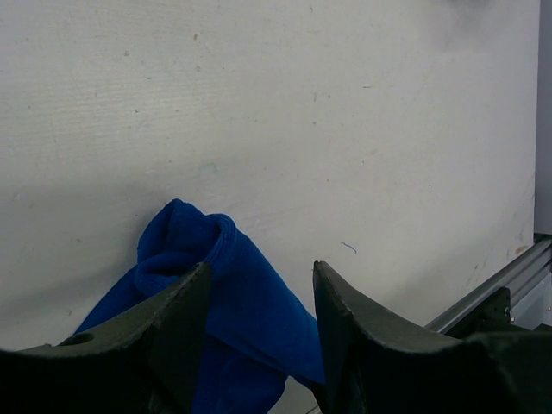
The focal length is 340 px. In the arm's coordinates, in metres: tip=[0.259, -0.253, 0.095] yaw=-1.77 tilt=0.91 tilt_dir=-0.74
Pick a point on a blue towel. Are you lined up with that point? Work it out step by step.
Blue towel: pixel (261, 336)
Where the gripper would land if it went straight down: (220, 247)
Gap right in the picture ~ 0.024 m
Gap up in the picture ~ -0.056 m
Picture right, in the arm's axes = (cos(yaw), sin(yaw)) = (cos(-1.77), sin(-1.77)) = (-0.198, -0.980)
Picture up, in the arm's axes = (-sin(yaw), cos(yaw)) = (0.980, -0.198)
Move = gap right * picture right + gap up * picture up = 0.024 * (-0.198, -0.980) + (-0.056) * (0.980, -0.198) = (-0.060, -0.012) m
Target = tip + move = (0.259, -0.253) + (-0.060, -0.012) = (0.199, -0.265) m
Length of the move = sqrt((-0.060)**2 + (-0.012)**2) = 0.061 m
Lined up (within 0.02 m)? 0.061 >= 0.02, so no
